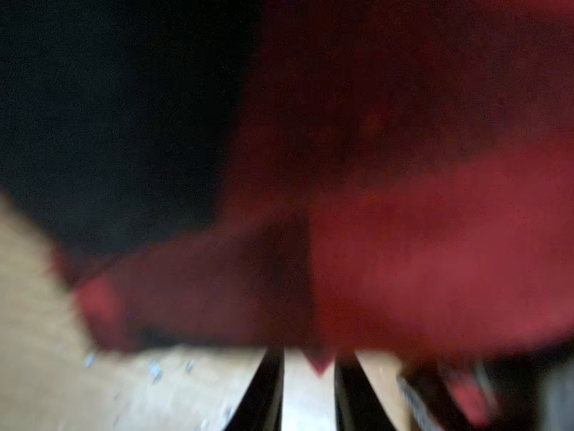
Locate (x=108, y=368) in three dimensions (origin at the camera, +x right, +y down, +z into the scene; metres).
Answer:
(-0.073, 0.059, 0.104)

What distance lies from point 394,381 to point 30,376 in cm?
15.7

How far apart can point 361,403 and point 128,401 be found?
98 millimetres

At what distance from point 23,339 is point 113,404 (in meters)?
0.041

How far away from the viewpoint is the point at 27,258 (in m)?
0.100

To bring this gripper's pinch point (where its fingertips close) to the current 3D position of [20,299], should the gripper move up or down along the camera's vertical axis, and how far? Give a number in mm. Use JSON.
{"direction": "up", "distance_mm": 21}

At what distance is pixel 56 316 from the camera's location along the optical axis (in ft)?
0.331

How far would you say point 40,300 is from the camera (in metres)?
0.100

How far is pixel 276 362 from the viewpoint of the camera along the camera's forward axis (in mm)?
79

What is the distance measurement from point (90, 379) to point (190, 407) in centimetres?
4.1

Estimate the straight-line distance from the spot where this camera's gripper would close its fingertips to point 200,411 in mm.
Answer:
54

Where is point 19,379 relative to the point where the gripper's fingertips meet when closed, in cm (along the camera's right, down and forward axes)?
(-10.8, 0.8, 0.6)

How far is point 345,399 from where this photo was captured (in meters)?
0.076

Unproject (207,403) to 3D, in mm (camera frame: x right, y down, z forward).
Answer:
(-34, 77, 108)

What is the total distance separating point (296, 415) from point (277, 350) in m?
0.055

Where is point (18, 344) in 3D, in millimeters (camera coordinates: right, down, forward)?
(-103, 46, 99)

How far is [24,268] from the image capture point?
0.327ft

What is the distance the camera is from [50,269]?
0.331 feet

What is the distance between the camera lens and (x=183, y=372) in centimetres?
10.7

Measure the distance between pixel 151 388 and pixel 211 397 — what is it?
0.98 inches

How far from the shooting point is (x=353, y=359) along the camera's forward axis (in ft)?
0.265
